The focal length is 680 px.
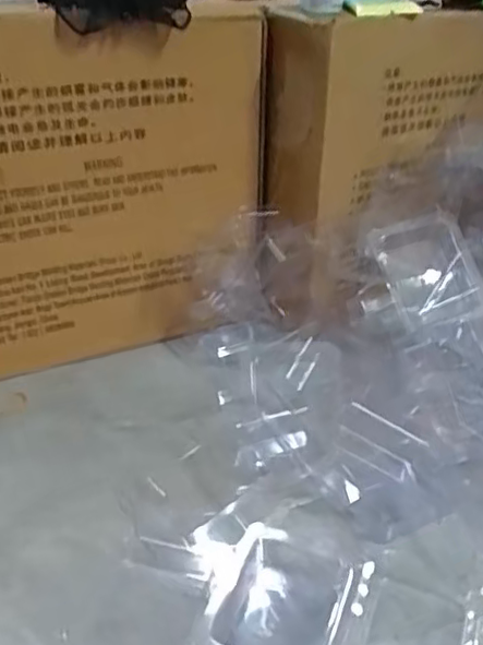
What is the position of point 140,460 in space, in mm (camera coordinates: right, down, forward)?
(-73, 99, 488)

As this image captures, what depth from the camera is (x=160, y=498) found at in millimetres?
459

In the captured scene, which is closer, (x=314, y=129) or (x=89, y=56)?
(x=89, y=56)

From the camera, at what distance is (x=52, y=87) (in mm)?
495

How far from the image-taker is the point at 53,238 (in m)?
0.548

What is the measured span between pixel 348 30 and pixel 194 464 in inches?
13.42

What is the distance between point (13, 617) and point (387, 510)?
240 mm

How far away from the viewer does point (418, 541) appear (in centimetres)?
42.9

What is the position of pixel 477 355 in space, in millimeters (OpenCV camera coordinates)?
(180, 25, 513)

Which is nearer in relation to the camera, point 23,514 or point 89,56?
point 23,514

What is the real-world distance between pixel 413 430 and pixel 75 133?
1.083 feet

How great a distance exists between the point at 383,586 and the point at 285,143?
362mm

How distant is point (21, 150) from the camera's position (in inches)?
19.88

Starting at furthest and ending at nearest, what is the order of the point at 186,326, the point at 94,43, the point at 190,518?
the point at 186,326, the point at 94,43, the point at 190,518

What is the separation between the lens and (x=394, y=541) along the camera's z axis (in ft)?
1.411

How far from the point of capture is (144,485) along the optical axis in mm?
465

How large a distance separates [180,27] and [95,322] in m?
0.244

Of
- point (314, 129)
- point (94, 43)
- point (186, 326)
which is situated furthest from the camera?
point (186, 326)

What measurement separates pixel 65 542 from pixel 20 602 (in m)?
0.047

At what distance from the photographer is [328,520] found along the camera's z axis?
1.444 ft

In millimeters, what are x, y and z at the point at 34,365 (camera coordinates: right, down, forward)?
(-178, 37, 592)

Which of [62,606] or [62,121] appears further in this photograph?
[62,121]

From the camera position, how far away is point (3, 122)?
0.489m
